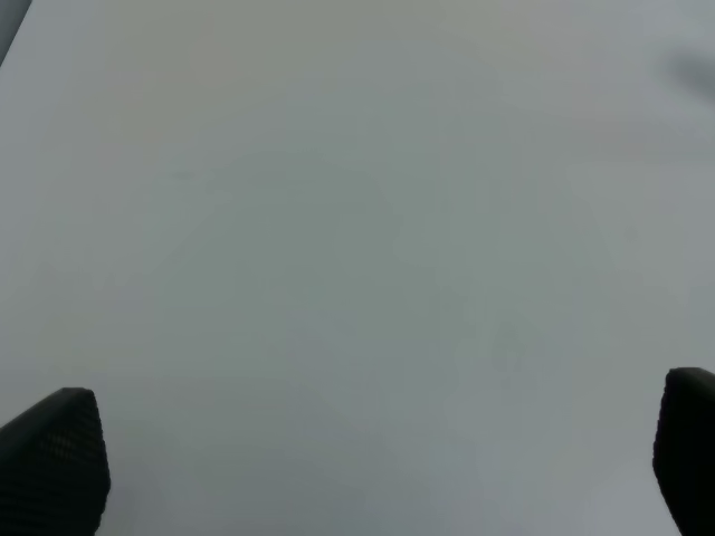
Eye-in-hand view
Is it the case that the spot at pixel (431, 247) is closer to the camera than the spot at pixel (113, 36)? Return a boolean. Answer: true
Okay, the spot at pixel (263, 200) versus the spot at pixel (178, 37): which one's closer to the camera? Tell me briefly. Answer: The spot at pixel (263, 200) is closest.
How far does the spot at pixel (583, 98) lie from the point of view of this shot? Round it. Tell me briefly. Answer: Maybe 51 cm.
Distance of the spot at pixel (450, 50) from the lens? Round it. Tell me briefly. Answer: Roughly 53 cm from the viewpoint.
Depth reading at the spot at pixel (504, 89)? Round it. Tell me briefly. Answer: 51 cm.
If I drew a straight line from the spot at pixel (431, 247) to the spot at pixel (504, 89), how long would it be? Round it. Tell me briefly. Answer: My estimate is 16 cm.
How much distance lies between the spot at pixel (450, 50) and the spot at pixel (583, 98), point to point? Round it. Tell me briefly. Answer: They're about 11 cm apart.
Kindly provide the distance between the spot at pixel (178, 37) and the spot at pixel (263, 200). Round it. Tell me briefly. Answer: Best guess: 17 cm.
